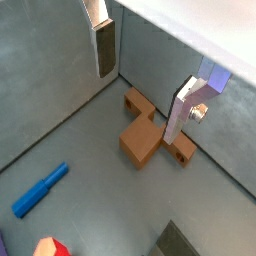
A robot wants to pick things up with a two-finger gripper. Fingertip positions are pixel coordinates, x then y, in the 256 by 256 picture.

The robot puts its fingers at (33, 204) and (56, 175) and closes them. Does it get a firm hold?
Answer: No

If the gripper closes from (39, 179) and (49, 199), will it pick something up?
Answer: Yes

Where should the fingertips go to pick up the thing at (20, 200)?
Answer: [[39, 216], [46, 171]]

